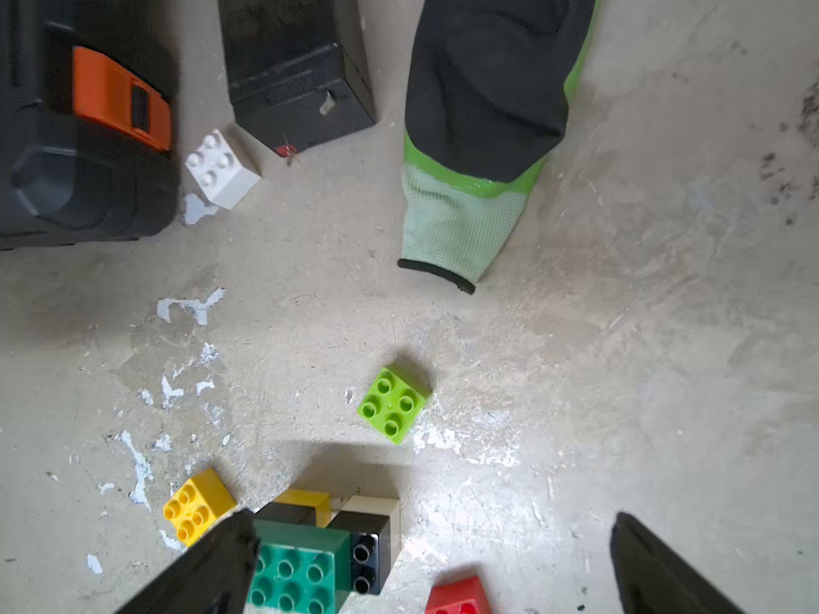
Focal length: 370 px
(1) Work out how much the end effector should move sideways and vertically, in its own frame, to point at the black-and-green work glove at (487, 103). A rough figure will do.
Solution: Right: 3cm, then up: 10cm.
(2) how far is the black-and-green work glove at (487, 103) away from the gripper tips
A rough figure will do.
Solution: 20cm.
